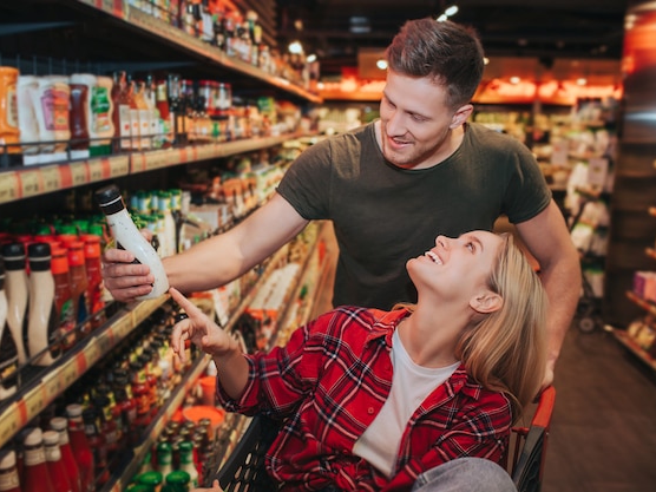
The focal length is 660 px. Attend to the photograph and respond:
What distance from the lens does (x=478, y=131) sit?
2.08 meters

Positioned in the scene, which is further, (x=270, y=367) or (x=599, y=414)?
(x=599, y=414)

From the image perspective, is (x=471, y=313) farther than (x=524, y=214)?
No

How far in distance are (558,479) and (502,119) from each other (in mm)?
10926

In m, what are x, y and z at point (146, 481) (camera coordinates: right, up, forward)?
(-0.59, -0.77, 2.14)

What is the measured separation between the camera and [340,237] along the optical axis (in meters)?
2.18

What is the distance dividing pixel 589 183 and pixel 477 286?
6158mm

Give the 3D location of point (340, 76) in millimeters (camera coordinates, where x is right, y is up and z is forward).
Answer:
(259, 3568, 13847)

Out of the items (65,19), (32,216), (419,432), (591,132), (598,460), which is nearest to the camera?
(419,432)

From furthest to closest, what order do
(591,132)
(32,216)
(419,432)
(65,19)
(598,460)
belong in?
(591,132), (598,460), (32,216), (65,19), (419,432)

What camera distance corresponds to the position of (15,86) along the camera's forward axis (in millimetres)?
1609

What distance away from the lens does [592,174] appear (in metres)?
7.09

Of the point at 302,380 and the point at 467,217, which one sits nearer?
the point at 302,380

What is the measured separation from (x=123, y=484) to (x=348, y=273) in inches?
38.3

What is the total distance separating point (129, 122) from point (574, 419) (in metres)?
3.57

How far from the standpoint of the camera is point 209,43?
3040 millimetres

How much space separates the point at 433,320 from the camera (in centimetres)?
160

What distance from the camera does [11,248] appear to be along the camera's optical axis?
1526mm

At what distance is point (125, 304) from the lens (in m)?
2.12

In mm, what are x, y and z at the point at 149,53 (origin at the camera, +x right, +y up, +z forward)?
(-808, 869, 2959)

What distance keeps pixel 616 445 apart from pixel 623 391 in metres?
1.02

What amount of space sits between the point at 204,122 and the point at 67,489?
188 centimetres

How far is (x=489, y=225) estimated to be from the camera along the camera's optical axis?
2.08m
